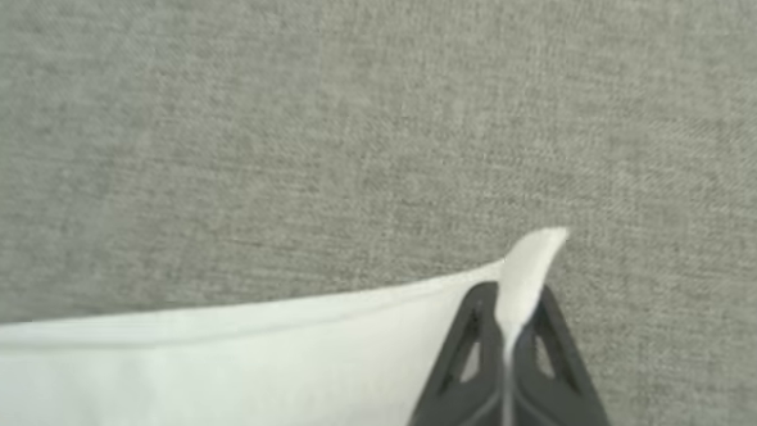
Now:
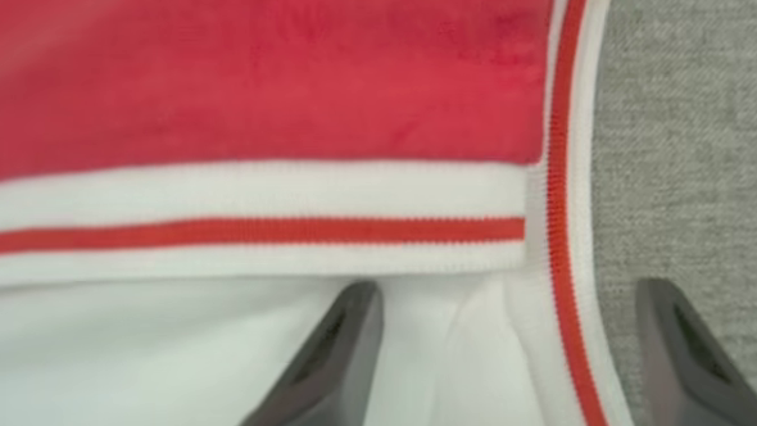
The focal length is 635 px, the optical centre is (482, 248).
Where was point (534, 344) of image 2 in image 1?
out of view
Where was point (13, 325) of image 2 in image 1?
out of view
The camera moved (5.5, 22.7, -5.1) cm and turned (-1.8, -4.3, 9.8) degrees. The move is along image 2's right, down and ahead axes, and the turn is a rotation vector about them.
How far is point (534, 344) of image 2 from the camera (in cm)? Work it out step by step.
In image 1: out of view, so can't triangulate
Depth ≈ 11.1 cm
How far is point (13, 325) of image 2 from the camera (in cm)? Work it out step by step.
In image 1: out of view, so can't triangulate
Depth ≈ 10.8 cm
